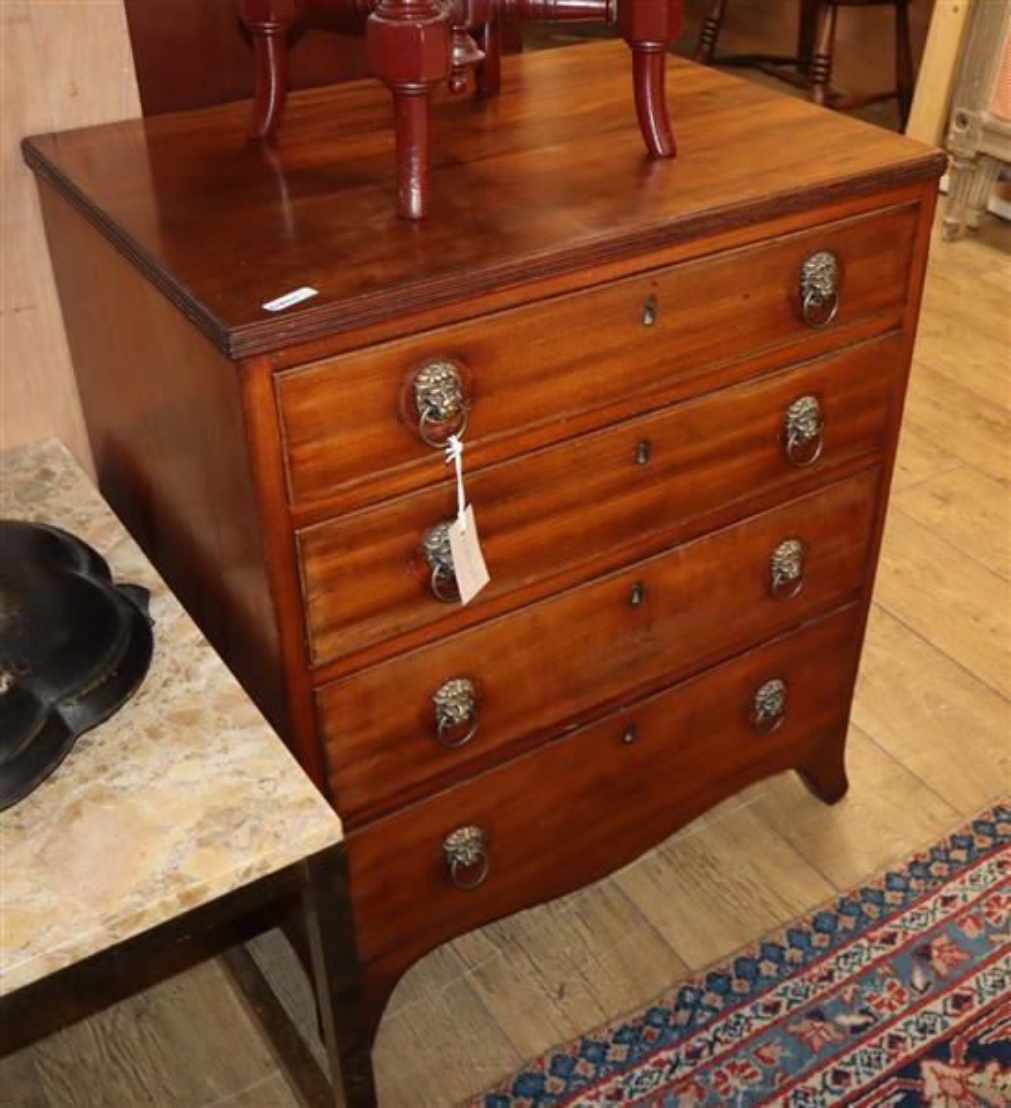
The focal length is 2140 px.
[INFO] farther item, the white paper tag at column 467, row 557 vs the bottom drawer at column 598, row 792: bottom drawer
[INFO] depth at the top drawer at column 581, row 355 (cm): 183.3
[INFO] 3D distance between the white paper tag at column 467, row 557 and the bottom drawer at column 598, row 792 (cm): 41.9
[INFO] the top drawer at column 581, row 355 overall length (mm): 553
